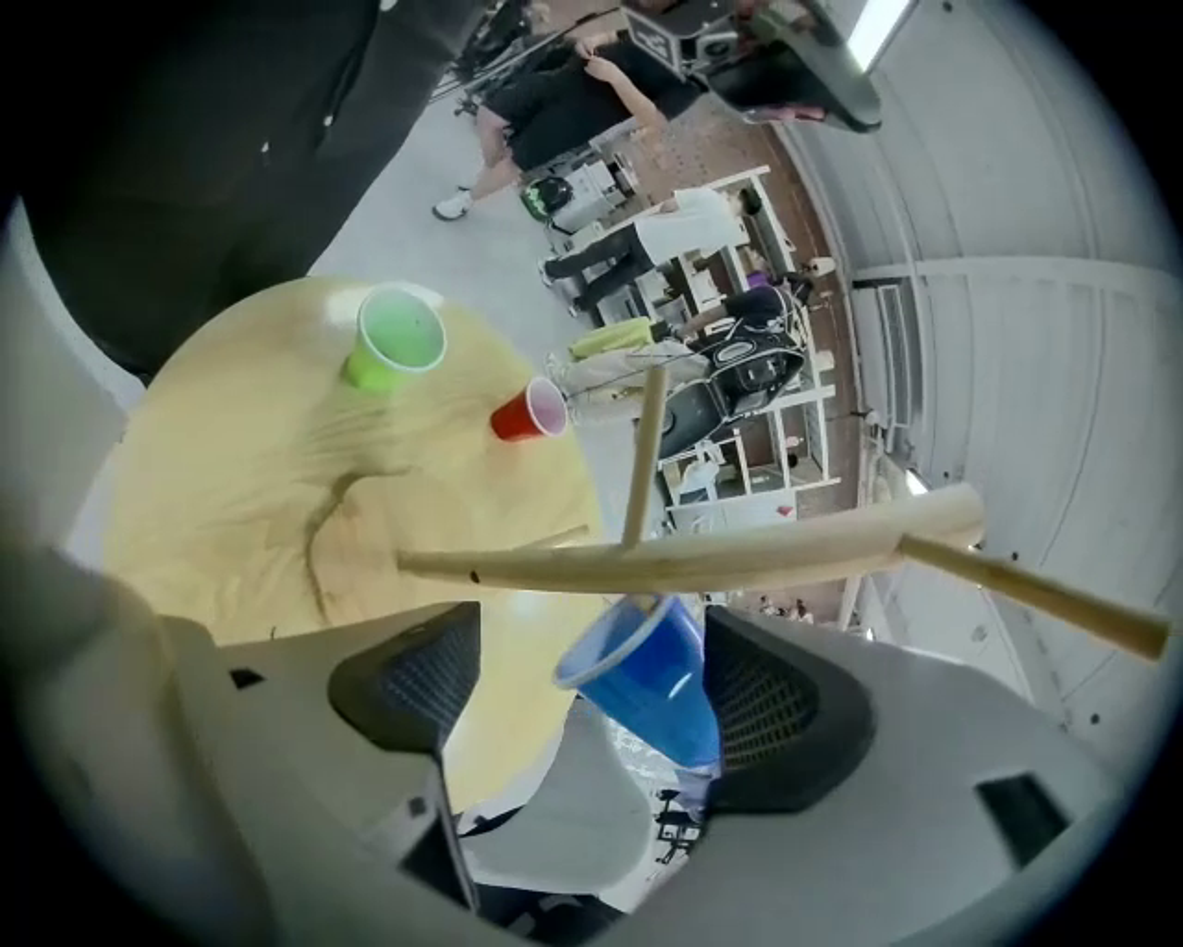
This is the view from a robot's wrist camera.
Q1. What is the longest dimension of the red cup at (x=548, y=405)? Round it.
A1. 0.09 meters

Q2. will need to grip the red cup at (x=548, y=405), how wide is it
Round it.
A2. 0.06 meters

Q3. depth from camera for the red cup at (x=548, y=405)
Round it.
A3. 0.36 meters

